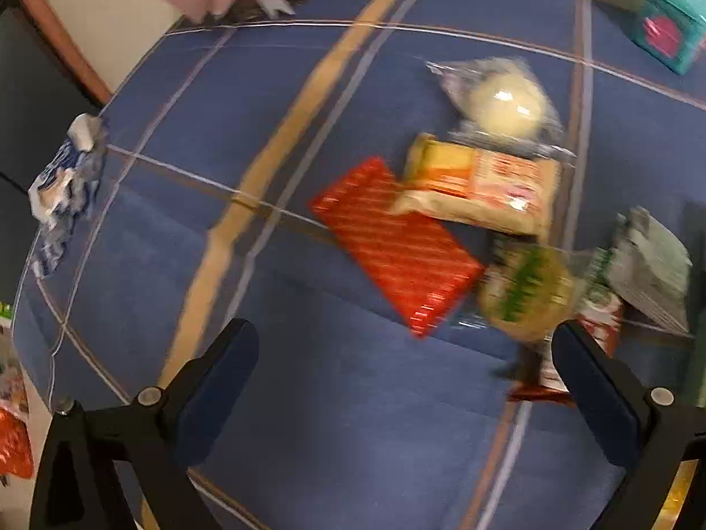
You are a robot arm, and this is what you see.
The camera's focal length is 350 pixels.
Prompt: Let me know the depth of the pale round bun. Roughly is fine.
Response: 214 millimeters from the camera.

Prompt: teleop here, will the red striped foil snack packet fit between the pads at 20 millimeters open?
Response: No.

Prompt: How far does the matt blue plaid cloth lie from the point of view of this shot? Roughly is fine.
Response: Depth: 178 millimeters.

